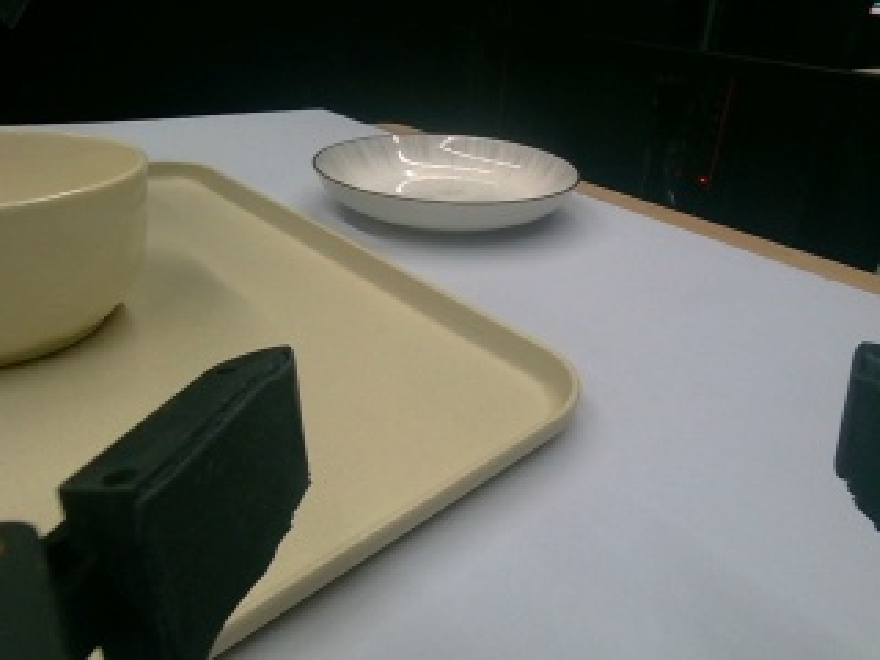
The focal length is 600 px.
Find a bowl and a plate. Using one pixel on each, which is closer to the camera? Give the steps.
Bowl: at (17, 235), depth ≈ 18.3 cm
Plate: at (444, 174), depth ≈ 46.2 cm
Compare the depths: 18.3 < 46.2
Answer: bowl
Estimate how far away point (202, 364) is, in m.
0.227
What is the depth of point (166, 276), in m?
0.287
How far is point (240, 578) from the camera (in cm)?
7.0
